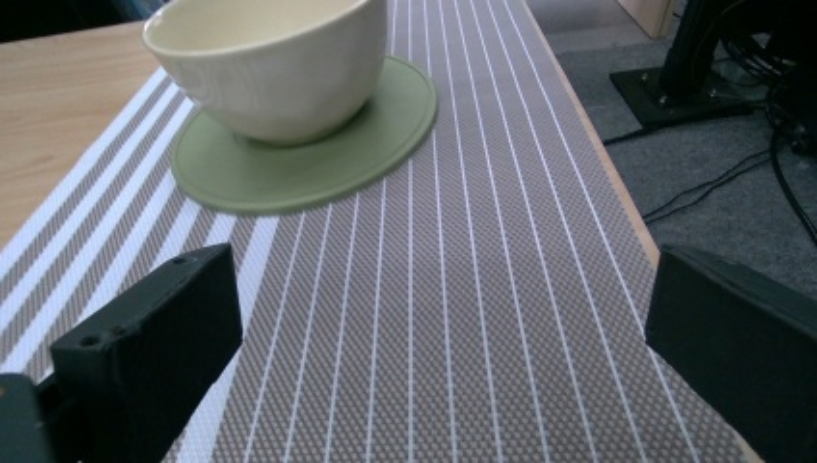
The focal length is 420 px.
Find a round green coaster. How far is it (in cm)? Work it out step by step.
Pixel: (291, 163)
Edge pixels: (176, 179), (437, 108)
Apparent size = √((437 - 176)² + (179 - 108)²) = 270 px
Real size ≈ 14.8 cm
Depth = focal length × real size / apparent size = 420 × 14.8 / 270 = 23.0 cm
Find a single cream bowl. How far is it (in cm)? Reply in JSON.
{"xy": [274, 64], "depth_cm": 17.2}
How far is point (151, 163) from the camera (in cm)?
25.0
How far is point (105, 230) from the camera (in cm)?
21.4
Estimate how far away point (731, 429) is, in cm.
11.5
